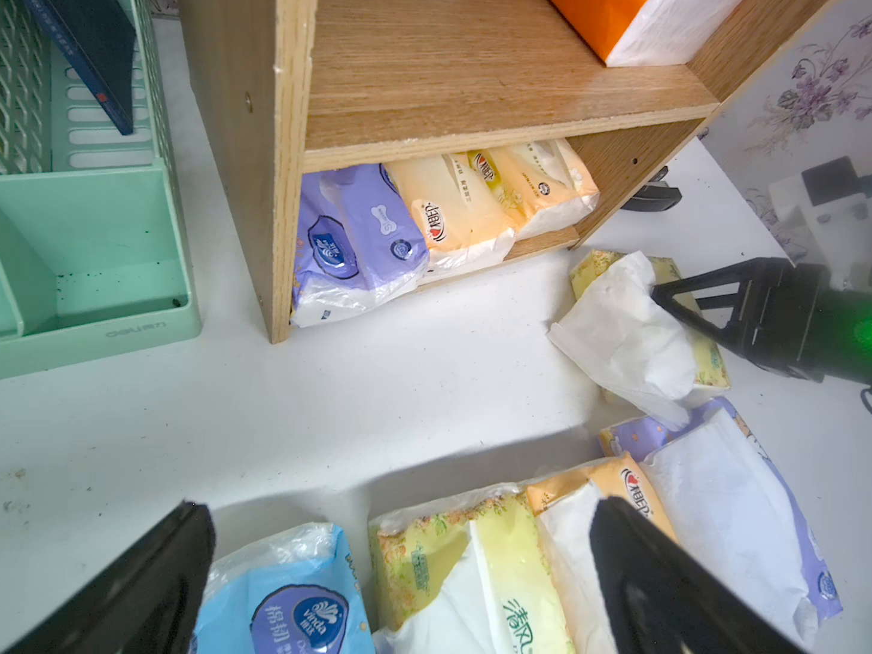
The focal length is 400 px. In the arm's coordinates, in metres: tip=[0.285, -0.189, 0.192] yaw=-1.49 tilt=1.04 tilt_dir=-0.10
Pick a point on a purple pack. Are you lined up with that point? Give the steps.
Purple pack: pixel (362, 251)
Going straight down, the gripper lands at: (325, 537)
Error right in the picture ≈ 0.003 m
Error up in the picture ≈ 0.149 m
Picture right, in the arm's axes = (cos(yaw), sin(yaw)) = (cos(-1.49), sin(-1.49)) = (0.081, -0.997)
Picture up, in the arm's axes = (-sin(yaw), cos(yaw)) = (0.997, 0.081)
Move = error right · picture right + error up · picture up = 0.003 · (0.081, -0.997) + 0.149 · (0.997, 0.081) = (0.149, 0.009) m
Target = tip + move = (0.285, -0.189) + (0.149, 0.009) = (0.434, -0.180) m
Length of the move = √(0.149² + 0.009²) = 0.149 m
Lined up (within 0.02 m)? 0.149 ≥ 0.02, so no
